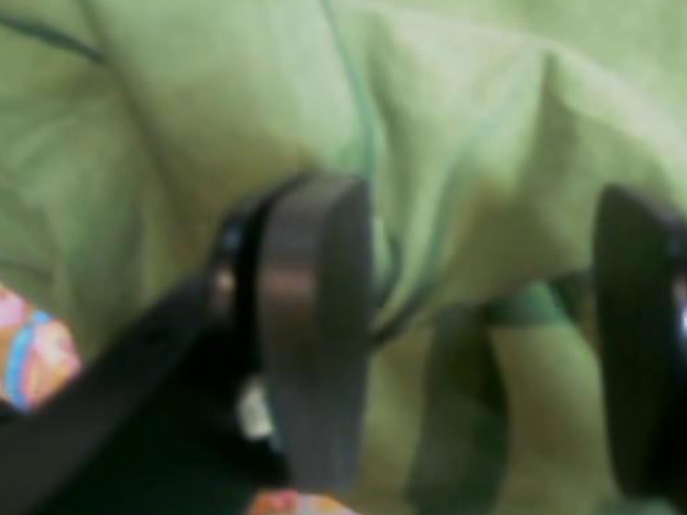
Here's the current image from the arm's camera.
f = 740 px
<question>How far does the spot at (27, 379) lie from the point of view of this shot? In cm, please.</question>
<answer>Somewhere near 24 cm.</answer>
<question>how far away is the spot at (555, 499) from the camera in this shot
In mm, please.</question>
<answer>174 mm, roughly.</answer>
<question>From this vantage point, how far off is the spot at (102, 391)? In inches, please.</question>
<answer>3 in, roughly.</answer>
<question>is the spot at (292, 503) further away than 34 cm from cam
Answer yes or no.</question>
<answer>no</answer>
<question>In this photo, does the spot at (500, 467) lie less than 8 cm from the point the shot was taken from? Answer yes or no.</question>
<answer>no</answer>
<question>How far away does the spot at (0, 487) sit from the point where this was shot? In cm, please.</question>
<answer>About 7 cm from the camera.</answer>
